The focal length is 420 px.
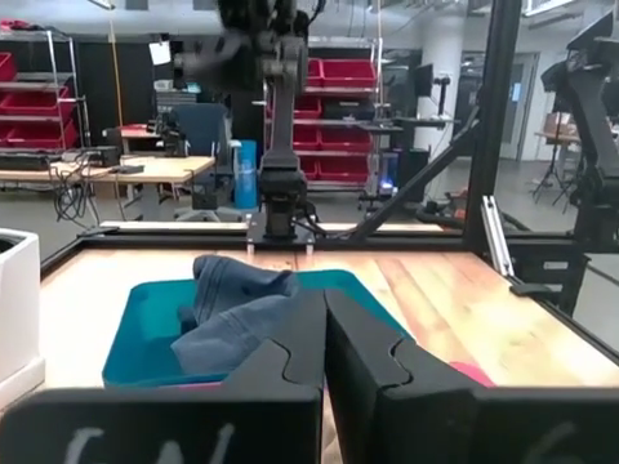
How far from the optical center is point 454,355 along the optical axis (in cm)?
45.9

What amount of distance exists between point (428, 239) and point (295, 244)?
0.842 feet

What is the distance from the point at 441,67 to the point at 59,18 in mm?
3495

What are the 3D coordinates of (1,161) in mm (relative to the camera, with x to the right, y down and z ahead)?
(-1524, -348, 1969)

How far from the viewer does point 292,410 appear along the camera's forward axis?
0.04 m

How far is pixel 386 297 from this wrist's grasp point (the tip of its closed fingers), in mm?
499

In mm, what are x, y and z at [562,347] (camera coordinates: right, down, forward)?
(285, 130, 483)

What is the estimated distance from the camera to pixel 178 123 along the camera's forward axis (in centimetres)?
265.6

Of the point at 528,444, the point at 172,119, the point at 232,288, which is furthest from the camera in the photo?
the point at 172,119

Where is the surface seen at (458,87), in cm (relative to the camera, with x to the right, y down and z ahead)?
(135.9, -133.0, 391.0)

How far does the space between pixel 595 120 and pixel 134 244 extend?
0.85 meters

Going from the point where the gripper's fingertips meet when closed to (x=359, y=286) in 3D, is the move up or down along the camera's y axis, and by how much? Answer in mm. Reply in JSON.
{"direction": "down", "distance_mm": 42}

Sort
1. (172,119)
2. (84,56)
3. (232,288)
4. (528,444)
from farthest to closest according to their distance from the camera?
(84,56) > (172,119) > (232,288) > (528,444)

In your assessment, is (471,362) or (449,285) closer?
(471,362)

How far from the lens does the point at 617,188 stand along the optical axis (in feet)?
2.48

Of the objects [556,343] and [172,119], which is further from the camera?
[172,119]

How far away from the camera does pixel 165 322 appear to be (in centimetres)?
44.9

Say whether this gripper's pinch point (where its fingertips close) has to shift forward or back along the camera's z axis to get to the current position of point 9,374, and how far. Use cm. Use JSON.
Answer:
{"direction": "forward", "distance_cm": 23.9}

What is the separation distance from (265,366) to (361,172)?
13.340 feet

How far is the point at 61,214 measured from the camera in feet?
6.39

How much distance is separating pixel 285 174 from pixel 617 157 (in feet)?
1.90

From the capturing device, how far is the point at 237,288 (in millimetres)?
412

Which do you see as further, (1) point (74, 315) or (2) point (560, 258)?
(2) point (560, 258)

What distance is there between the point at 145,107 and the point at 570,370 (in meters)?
3.79

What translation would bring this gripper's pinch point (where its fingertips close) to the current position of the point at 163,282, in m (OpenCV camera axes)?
(-0.167, 0.036, 0.345)

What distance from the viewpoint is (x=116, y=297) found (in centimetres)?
56.1

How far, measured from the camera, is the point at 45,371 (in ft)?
1.31
